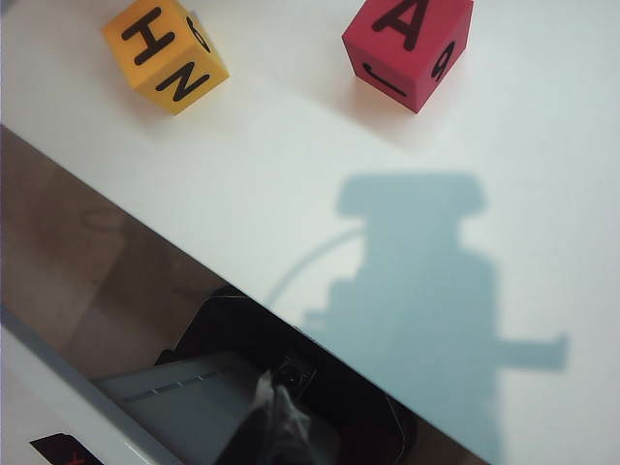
To line up with the pink-red block near column 403, row 44, the gripper must shift right.
For the fingers to point right at the pink-red block near column 403, row 44, the wrist-cam view says move up.
Relative to the camera, the pink-red block near column 403, row 44 sits at a depth of 23.6 cm.
